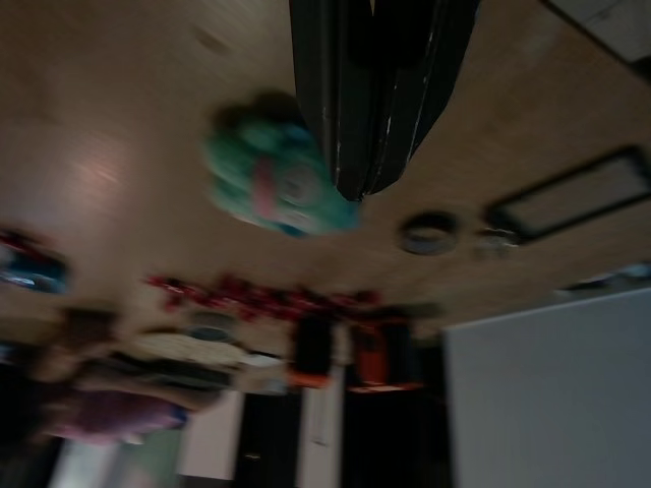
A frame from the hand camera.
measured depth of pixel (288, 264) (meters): 0.404
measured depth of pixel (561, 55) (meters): 0.187
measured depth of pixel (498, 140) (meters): 0.239
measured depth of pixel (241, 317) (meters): 0.538
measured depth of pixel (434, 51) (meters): 0.065
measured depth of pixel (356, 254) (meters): 0.379
